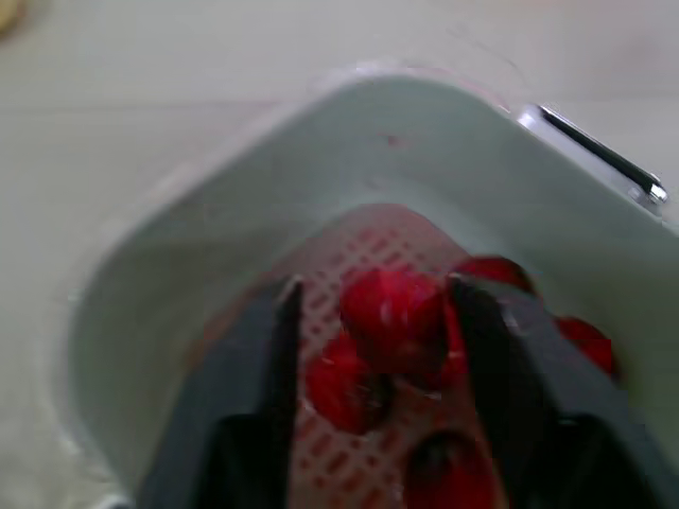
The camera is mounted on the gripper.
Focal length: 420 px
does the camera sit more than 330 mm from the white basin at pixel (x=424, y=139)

No

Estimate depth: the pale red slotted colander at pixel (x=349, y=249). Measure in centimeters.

Roughly 16.4 cm

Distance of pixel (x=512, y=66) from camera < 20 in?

Yes

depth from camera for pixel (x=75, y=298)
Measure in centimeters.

Roughly 10.3 cm

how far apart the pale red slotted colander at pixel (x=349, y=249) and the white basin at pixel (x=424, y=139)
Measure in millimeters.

Roughly 51 mm

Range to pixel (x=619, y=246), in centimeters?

Roughly 11.7 cm

